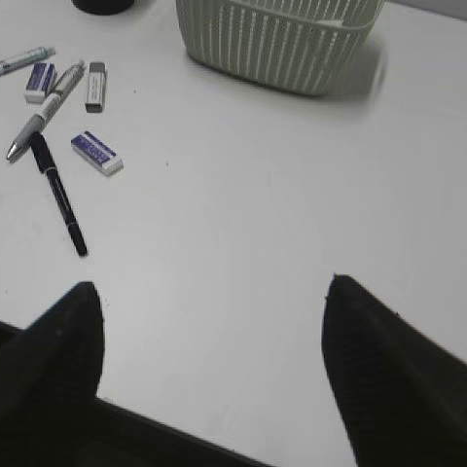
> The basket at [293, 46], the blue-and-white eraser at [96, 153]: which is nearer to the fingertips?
the blue-and-white eraser
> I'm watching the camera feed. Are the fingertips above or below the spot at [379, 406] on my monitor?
above
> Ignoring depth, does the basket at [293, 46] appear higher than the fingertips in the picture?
yes
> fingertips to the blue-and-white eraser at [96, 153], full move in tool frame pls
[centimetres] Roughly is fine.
left by 10cm, down by 5cm and forward by 31cm
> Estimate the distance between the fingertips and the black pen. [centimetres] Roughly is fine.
roughly 34cm
